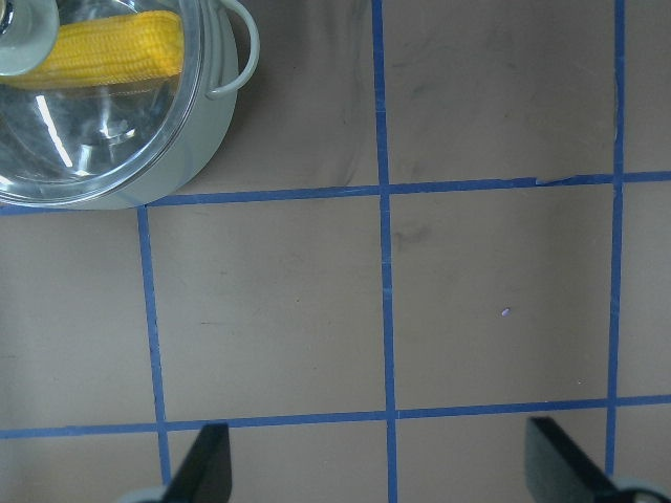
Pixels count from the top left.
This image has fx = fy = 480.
[request] What's the distance to the surface at (469, 103) from the camera position, in cm? Digits only.
[reply] 47.5
[request] Tell me the distance between the camera and the corn @ (106, 47). [cm] Digits only.
[reply] 38.4
[request] Determine the distance from the surface at (220, 137) to the corn @ (106, 47). [cm] Digits only.
[reply] 11.1
[request] Tell me the distance between the camera and the surface at (416, 451). [cm] Digits only.
[reply] 52.1
